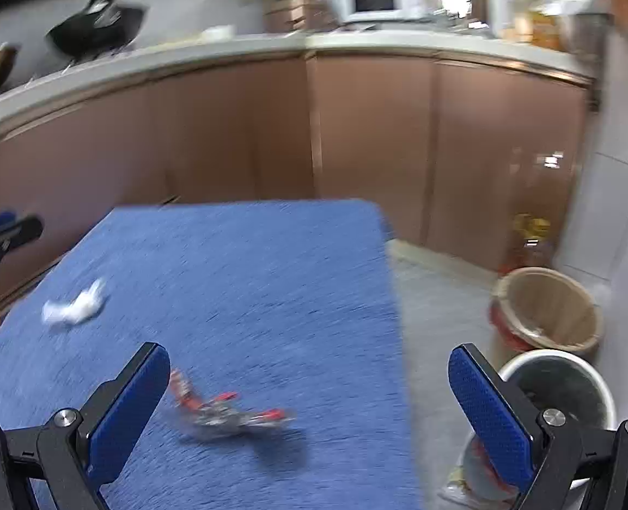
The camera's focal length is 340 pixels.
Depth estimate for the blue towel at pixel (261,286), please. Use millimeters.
424 millimeters
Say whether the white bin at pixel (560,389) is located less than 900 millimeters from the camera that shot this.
yes
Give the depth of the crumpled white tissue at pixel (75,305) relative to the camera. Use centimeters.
36.8 centimeters
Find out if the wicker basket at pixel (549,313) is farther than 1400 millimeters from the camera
no
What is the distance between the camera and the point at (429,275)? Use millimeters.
1141 millimeters
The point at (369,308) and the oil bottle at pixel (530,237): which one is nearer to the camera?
the point at (369,308)
